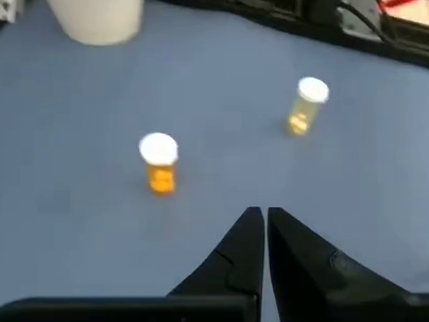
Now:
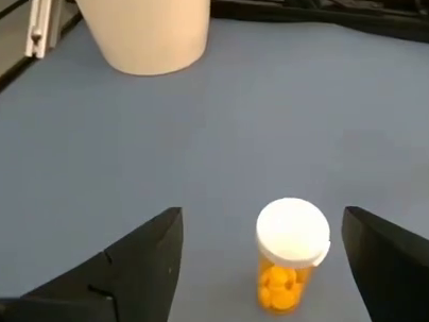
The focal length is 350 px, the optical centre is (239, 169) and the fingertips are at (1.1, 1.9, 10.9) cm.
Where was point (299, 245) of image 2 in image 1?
[162, 157]
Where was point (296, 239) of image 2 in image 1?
[161, 154]
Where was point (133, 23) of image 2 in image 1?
[84, 10]
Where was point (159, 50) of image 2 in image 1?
[104, 28]
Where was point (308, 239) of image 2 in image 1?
[167, 154]
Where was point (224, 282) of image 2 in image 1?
[133, 180]
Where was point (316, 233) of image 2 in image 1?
[171, 152]
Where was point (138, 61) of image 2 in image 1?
[88, 34]
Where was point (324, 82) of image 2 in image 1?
[217, 62]
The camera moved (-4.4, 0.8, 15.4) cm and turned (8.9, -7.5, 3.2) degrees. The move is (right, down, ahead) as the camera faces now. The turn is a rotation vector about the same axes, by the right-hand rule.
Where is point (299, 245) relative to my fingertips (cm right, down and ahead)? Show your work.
Same point in image 1: (162, 157)
Lens distortion: small
Corrected for the turn = (162, 157) rotated by (-8.9, 7.5, -3.2) degrees = (210, 214)
Parallax in x = 210 - 299 = -89 px
Pixels from centre = 210 - 239 = -29 px
Depth = (focal length × move right - pixels from centre × move ahead) / parallax = (350 × (-4.4) - (-29) × 15.4) / (-89) = (-1540 - (-446.6)) / (-89) = -1093.4 / (-89) = 12.3 cm
Right of the camera = (x - centre x) × depth / focal length = (299 - 239) × 12.3 / 350 = 2.1 cm
Down from the camera = (y - centre y) × depth / focal length = (245 - 169) × 12.3 / 350 = 2.7 cm
From the fingertips = (right, down, depth) - fingertips = (2.1, 2.7, 12.3) - (1.1, 1.9, 10.9) = (1.0, 0.8, 1.4) cm
Is that point where the fingertips would close? maybe
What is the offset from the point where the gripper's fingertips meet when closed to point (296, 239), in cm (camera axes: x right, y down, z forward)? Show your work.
Same point in image 1: (161, 154)
Lens distortion: small
Corrected for the turn = (161, 154) rotated by (-8.9, 7.5, -3.2) degrees = (209, 211)
Parallax in x = 209 - 296 = -87 px
Pixels from centre = 209 - 239 = -30 px
Depth = (focal length × move right - pixels from centre × move ahead) / parallax = (350 × (-4.4) - (-30) × 15.4) / (-87) = (-1540 - (-462)) / (-87) = -1078 / (-87) = 12.4 cm
Right of the camera = (x - centre x) × depth / focal length = (296 - 239) × 12.4 / 350 = 2.0 cm
Down from the camera = (y - centre y) × depth / focal length = (239 - 169) × 12.4 / 350 = 2.5 cm
From the fingertips = (right, down, depth) - fingertips = (2.0, 2.5, 12.4) - (1.1, 1.9, 10.9) = (0.9, 0.6, 1.5) cm
Is that point where the fingertips would close? maybe
